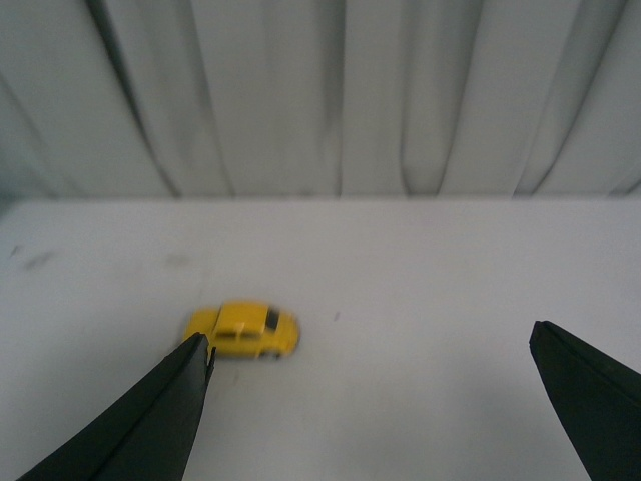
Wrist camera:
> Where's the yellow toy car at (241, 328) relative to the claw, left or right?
left
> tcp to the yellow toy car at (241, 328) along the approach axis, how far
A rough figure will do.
19 centimetres
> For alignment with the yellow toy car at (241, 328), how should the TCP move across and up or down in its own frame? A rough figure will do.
8 centimetres left; 16 centimetres down
